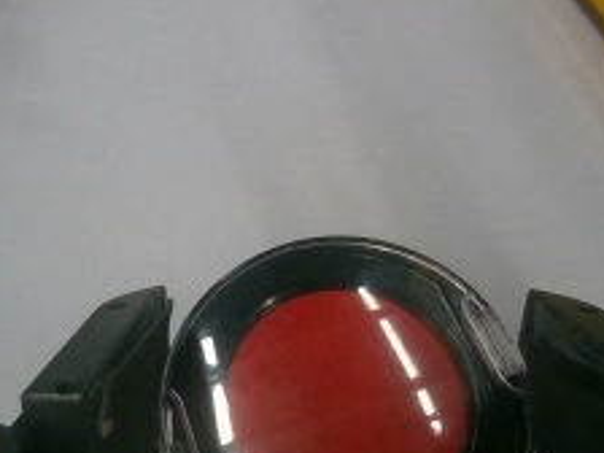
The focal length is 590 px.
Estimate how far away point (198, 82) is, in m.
0.234
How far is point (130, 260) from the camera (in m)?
0.198
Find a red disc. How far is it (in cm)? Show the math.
Location: (343, 378)
Endpoints: (234, 421), (464, 395)
Span in the image = √((464 - 234)² + (421 - 395)²) = 231 px
Physical span ≈ 3.2 cm
Distance = focal length · physical span / span in the image = 590 · 3.2 / 231 = 8.2 cm
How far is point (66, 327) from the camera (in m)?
0.187
